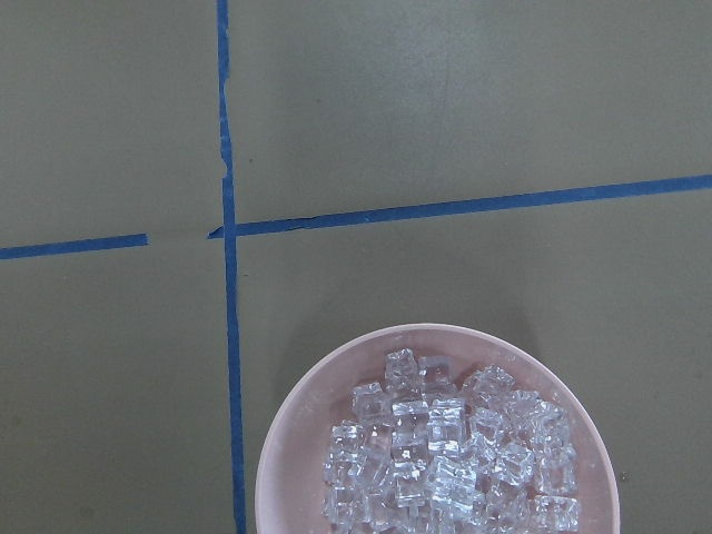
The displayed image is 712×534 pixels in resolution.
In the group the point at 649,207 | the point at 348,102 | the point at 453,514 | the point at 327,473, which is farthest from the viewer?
the point at 348,102

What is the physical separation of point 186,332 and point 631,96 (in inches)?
15.61

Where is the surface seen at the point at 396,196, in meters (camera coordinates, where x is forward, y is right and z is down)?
(0.410, 0.031, -0.055)

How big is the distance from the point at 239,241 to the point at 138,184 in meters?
0.105

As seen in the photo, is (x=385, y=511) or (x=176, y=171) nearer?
(x=385, y=511)

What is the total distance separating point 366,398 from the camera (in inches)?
14.29

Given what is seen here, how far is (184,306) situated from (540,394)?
0.919ft

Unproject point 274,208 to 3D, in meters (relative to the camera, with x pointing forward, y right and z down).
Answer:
(0.422, -0.068, -0.047)

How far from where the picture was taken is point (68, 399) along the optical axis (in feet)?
1.405

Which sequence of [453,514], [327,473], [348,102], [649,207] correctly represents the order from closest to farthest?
[453,514] < [327,473] < [649,207] < [348,102]

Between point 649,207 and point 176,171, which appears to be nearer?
point 649,207

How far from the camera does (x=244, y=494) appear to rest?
400mm

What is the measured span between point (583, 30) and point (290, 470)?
0.394 meters

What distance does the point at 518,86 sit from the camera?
40.6cm

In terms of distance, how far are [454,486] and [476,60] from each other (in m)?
0.319

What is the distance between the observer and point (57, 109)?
1.508 ft

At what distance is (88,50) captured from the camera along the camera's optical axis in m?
0.462

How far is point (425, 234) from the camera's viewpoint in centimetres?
40.3

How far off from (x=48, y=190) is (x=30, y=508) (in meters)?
0.269

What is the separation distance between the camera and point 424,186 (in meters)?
0.408

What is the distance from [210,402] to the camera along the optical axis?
1.351 feet

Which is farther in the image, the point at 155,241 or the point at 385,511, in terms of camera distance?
the point at 155,241

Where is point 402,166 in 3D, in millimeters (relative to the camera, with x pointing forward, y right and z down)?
(412, 36, -79)
